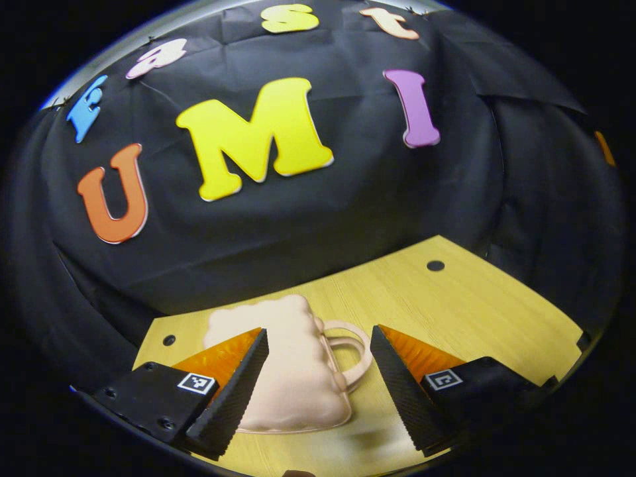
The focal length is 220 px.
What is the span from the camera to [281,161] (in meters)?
0.435

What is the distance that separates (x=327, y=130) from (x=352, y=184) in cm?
16.1

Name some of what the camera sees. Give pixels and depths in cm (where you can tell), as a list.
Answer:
- wooden table [469, 311]: 35.3 cm
- small pale suitcase [289, 371]

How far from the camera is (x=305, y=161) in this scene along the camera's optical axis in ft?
1.460

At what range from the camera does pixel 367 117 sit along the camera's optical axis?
0.423m

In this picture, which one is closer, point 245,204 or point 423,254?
point 245,204

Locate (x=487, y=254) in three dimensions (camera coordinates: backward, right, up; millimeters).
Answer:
(-634, 672, -68)

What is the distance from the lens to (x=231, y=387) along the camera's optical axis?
0.065 meters

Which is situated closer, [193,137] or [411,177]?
[193,137]

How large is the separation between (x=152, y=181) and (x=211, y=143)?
7.75 inches

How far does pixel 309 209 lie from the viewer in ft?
1.616

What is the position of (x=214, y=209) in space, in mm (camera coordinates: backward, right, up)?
(-452, -244, 78)

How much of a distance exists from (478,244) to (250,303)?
0.855 meters

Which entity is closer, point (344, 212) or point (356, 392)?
point (356, 392)

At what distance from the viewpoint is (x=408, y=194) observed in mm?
527

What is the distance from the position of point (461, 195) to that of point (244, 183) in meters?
0.643

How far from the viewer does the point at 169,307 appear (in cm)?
52.4

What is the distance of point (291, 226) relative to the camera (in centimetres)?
50.2
